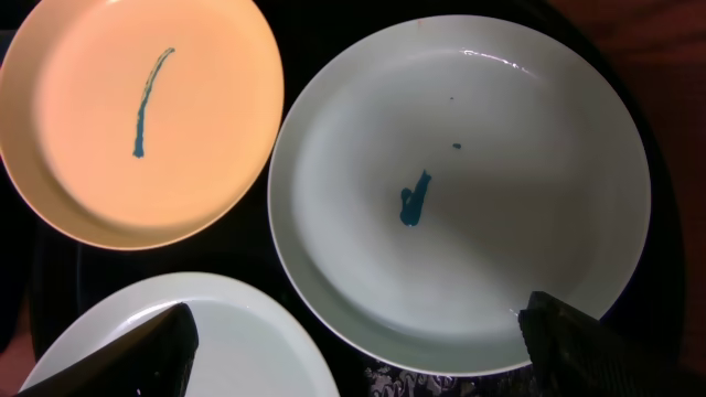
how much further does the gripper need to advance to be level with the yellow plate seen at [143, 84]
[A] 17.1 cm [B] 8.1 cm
[A] 17.1 cm
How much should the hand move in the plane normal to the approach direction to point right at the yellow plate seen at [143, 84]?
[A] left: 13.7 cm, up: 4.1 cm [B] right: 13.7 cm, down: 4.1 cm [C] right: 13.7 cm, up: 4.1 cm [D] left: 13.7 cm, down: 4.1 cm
[A] left: 13.7 cm, up: 4.1 cm
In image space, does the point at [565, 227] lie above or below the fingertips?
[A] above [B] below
[A] above
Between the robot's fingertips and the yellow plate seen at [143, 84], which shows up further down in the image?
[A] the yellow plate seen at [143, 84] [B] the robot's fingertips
[B] the robot's fingertips
